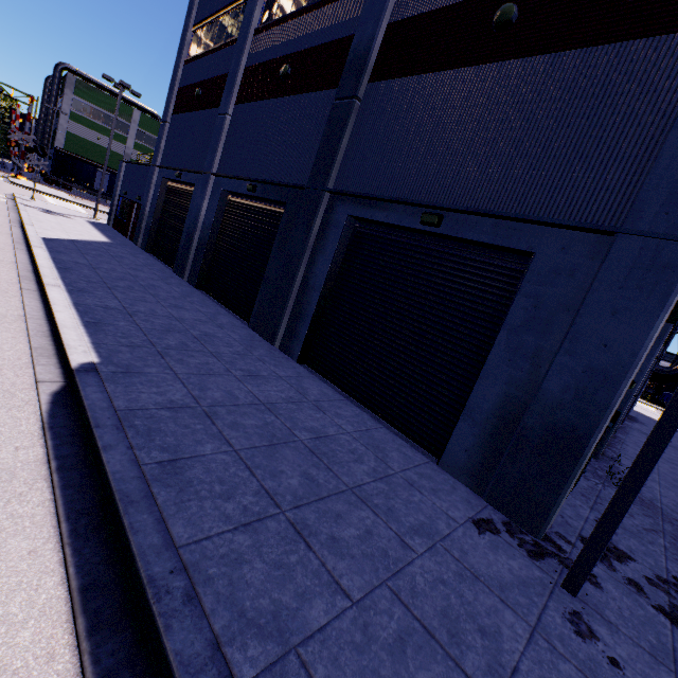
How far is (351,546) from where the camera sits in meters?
3.94

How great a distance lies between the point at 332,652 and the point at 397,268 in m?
7.29

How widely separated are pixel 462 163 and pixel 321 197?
4094 mm

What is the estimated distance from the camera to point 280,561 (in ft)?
11.2

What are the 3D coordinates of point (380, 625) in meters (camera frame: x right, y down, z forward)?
(0.39, 2.66, 3.15)

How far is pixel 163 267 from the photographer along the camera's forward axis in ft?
56.2

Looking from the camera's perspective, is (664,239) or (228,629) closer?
(228,629)

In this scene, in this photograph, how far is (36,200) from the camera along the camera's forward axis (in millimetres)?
25016

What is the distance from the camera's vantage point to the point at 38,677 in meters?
2.25

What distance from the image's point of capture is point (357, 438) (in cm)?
664

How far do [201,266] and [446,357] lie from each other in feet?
39.7

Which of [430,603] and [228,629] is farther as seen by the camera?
[430,603]

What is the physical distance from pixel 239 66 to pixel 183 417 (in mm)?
15567

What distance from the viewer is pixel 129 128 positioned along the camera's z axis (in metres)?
52.0

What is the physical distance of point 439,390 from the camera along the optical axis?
7395mm

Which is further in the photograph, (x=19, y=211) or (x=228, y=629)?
(x=19, y=211)

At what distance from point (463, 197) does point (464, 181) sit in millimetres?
344

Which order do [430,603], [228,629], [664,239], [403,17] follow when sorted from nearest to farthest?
[228,629]
[430,603]
[664,239]
[403,17]

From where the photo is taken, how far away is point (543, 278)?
594 centimetres

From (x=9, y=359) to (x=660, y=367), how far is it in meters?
28.6

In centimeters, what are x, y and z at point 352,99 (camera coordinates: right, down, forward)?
(37, -666, 941)

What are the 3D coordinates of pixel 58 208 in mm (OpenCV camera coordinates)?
(-21090, -9847, 25516)

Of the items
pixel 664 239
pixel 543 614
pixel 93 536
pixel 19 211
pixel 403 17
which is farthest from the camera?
pixel 19 211
